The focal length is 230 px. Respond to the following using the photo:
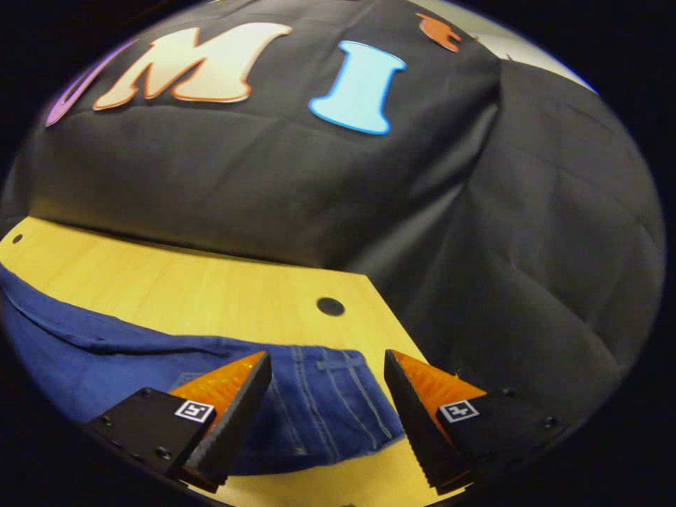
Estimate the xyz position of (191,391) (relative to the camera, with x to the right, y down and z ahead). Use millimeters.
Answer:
(-71, 76, 71)

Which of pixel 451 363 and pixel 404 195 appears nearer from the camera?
pixel 404 195

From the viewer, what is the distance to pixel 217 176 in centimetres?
32.7

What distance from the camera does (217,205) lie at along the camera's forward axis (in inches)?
13.99

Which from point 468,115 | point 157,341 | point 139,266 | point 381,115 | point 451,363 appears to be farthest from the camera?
point 451,363

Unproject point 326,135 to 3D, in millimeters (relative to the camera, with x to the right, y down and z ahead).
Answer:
(-19, -242, 353)

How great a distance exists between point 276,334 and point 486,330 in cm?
57.8

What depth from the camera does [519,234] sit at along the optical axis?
46.3 centimetres

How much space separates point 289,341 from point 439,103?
2.124 ft

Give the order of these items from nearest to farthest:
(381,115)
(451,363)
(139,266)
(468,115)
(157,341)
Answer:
(157,341), (139,266), (381,115), (468,115), (451,363)

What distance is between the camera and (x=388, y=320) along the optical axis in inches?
16.38

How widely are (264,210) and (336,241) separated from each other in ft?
0.580

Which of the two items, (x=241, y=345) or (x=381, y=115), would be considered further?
(x=381, y=115)

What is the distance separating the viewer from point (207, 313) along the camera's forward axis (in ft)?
0.897

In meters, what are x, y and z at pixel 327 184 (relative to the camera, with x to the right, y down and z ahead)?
(-0.019, -0.148, 0.407)

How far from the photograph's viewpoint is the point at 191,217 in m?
0.348

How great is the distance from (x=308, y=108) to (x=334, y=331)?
434 millimetres

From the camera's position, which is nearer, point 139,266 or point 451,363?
point 139,266

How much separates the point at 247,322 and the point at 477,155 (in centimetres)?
74.4

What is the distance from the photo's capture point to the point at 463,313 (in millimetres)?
577

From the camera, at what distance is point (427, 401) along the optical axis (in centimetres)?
7.6

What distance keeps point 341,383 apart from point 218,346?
16.0 cm

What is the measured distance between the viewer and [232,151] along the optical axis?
0.312 m
